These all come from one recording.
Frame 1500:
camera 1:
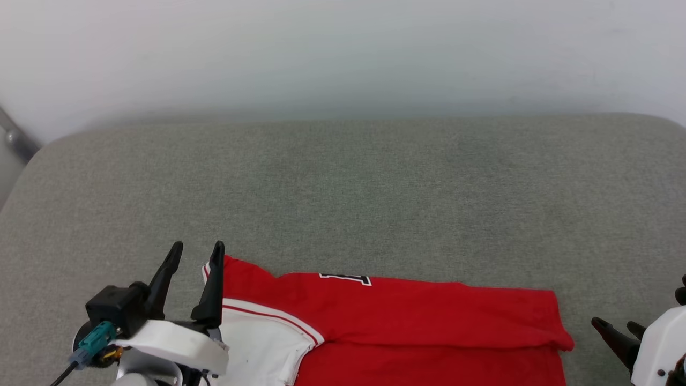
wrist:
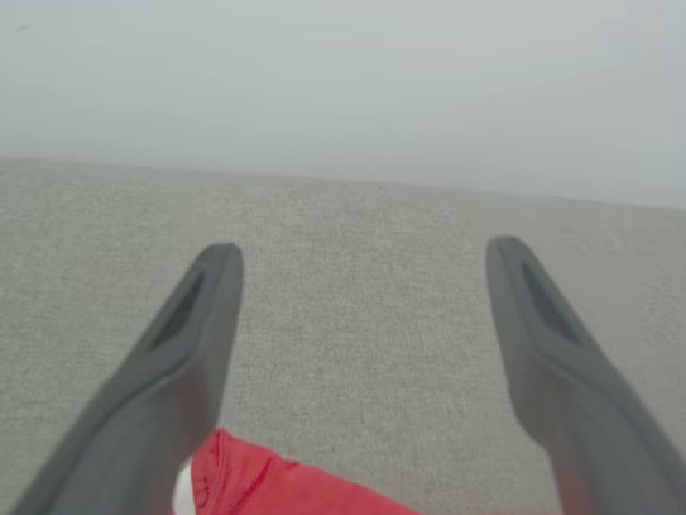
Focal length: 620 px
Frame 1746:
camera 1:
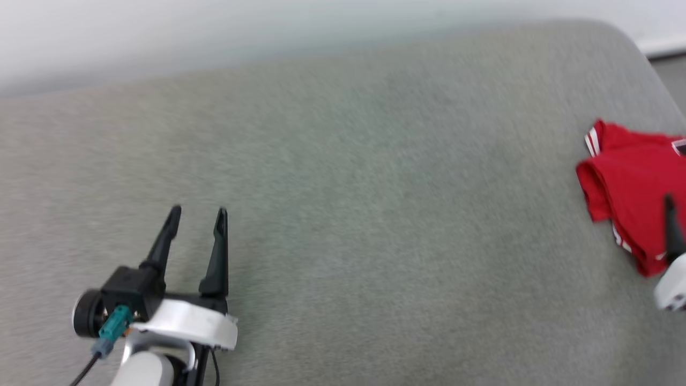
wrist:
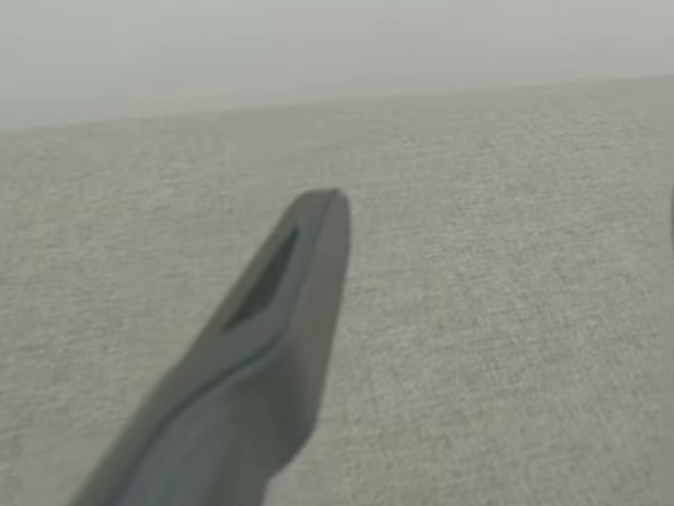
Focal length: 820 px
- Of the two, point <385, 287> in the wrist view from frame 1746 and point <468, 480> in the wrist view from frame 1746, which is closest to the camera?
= point <468, 480> in the wrist view from frame 1746
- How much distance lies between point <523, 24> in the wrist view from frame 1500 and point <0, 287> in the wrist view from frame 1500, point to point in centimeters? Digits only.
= 49.3
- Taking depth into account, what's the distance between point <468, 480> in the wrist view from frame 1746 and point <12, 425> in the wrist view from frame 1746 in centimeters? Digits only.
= 11.9
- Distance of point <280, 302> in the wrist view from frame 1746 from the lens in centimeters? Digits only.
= 8.9
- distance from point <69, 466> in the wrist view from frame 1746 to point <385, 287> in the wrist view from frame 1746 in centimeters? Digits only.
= 9.8
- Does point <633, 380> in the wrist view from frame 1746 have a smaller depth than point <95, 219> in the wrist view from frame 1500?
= Yes
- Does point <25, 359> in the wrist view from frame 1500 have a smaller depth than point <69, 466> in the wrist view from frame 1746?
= No
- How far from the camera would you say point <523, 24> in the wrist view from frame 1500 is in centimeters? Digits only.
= 58.1
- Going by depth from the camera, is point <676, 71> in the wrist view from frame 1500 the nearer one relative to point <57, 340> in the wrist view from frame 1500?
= No
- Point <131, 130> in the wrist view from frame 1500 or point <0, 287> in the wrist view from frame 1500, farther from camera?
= point <131, 130> in the wrist view from frame 1500
